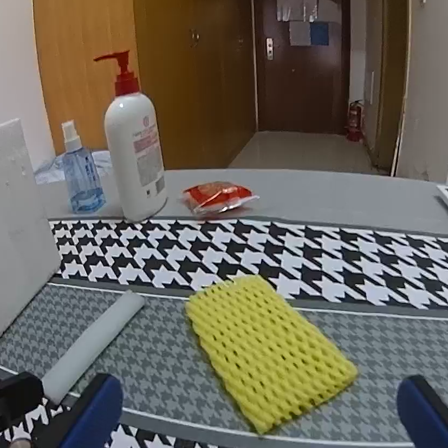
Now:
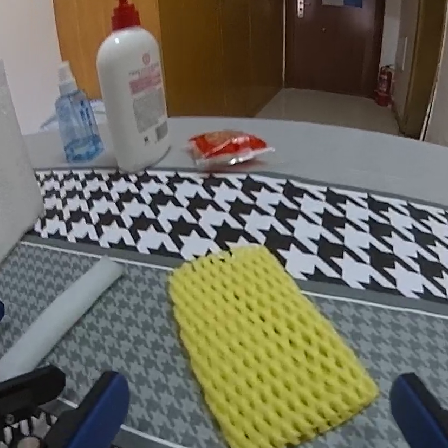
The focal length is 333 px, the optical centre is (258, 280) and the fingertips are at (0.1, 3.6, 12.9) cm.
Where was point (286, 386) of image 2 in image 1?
[287, 371]
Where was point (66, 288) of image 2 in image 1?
[96, 318]
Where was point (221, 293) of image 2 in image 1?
[230, 310]
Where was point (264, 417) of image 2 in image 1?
[273, 394]
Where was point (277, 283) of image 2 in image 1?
[272, 300]
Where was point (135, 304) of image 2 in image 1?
[158, 327]
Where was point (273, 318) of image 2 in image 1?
[272, 325]
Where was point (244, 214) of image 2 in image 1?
[238, 252]
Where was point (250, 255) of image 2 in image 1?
[248, 282]
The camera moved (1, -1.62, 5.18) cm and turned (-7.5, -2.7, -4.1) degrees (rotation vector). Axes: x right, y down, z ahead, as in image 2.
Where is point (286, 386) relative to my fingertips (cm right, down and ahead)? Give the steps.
Same point in image 1: (287, 371)
Lens distortion: small
Without the rotation = (287, 371) rotated by (7.5, 2.7, 4.1) degrees = (297, 328)
Disparity in y = 328 − 386 = -58 px
Pixels from centre = 328 − 280 = 48 px
Depth = (focal length × move down − pixels from centre × move ahead) / disparity = (333 × (-1.62) − 48 × 5.18) / (-58) = (-539.46 − 248.64) / (-58) = -788.1 / (-58) = 13.6 cm
Right of the camera ≈ 1.2 cm
Down from the camera ≈ 4.5 cm
Offset = (right, down, depth) − fingertips = (1.2, 4.5, 13.6) − (0.1, 3.6, 12.9) = (1.1, 0.9, 0.7) cm
Would closing now pinch that exact spot? yes
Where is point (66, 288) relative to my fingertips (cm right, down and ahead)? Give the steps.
Same point in image 1: (96, 318)
Lens distortion: too large to triangulate
Depth by eye ≈ 19.8 cm
Right of the camera ≈ -13.0 cm
Down from the camera ≈ 0.5 cm
Offset = (right, down, depth) − fingertips = (-13.0, 0.5, 19.8) − (0.1, 3.6, 12.9) = (-13.1, -3.1, 6.9) cm
Would closing now pinch that exact spot? no
